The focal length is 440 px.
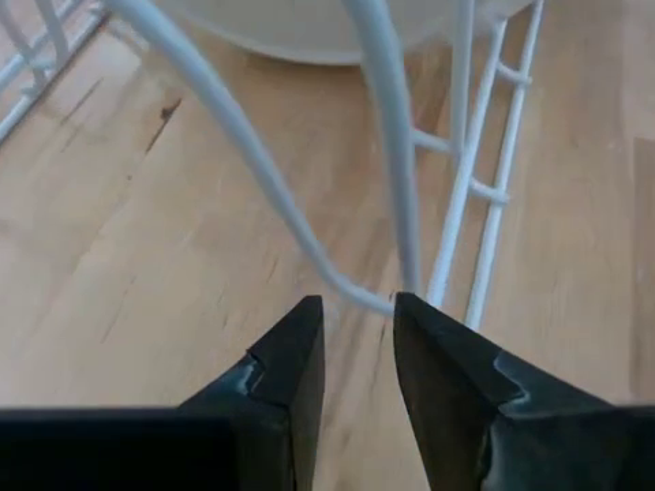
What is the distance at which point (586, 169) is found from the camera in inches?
7.90

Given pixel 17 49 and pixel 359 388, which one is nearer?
pixel 359 388

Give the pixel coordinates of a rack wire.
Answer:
[388, 150]

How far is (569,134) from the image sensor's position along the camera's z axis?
211 millimetres

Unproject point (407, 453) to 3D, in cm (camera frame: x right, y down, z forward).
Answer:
(2.7, 6.9, 14.8)

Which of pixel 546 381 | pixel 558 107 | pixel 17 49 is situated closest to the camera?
pixel 546 381

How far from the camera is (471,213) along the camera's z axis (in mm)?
192

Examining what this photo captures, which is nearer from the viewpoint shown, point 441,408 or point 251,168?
point 441,408

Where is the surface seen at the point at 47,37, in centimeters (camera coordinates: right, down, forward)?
(-16.8, -12.5, 25.8)

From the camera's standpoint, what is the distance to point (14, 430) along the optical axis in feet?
0.109

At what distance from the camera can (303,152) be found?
0.212m

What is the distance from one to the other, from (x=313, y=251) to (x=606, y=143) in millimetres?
146

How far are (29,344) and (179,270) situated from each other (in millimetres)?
64

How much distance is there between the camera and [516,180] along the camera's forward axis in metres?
0.199

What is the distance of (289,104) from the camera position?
0.228 meters

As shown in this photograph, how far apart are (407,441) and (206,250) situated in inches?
4.27

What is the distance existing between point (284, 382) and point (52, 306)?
0.514ft

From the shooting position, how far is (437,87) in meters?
0.227
